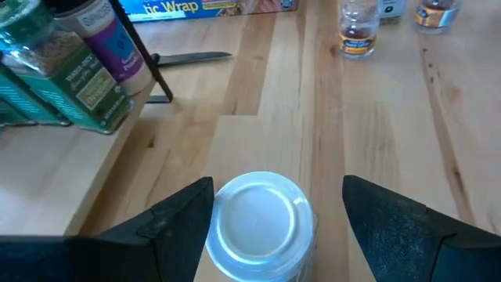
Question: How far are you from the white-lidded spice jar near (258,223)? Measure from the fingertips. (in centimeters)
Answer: 1.8 centimeters

